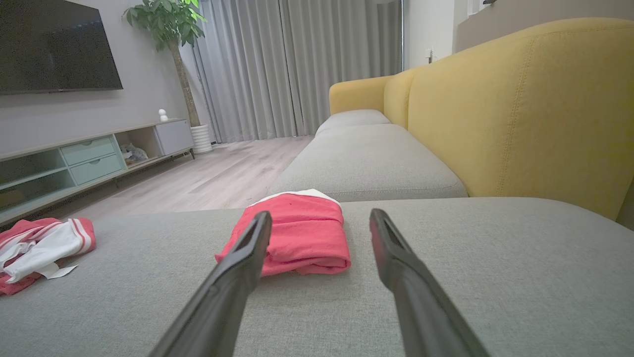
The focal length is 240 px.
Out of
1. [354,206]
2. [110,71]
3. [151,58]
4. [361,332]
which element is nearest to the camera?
[361,332]

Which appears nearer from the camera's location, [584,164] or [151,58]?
[584,164]

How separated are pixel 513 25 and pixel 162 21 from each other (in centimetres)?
330.8

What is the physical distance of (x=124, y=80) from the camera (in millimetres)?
2498

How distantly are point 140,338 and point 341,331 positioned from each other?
0.202 meters

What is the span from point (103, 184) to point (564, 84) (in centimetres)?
320.7

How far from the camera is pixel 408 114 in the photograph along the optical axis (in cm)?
151.5

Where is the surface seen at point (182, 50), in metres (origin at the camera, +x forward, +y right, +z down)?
(3.394, -1.918, -2.090)

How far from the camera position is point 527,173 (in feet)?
1.728

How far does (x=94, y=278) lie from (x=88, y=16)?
2.990 meters

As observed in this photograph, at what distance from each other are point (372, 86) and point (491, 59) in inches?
88.41

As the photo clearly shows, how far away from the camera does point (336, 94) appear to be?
2.783m

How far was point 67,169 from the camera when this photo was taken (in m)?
1.697

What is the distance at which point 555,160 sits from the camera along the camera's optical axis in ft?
1.642

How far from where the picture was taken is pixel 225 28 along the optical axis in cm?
340.9

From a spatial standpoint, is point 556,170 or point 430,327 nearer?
point 430,327

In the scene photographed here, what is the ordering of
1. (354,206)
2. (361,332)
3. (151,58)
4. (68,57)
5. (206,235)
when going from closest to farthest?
(361,332) → (206,235) → (354,206) → (68,57) → (151,58)

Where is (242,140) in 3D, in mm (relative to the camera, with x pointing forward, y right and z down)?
(3976, -1212, -948)

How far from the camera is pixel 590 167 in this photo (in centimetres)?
49.4

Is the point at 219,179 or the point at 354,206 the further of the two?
the point at 219,179

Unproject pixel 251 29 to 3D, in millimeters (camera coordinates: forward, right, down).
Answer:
(3369, -923, -2369)

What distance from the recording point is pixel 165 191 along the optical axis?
6.465 feet

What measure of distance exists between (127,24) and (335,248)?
11.928 feet
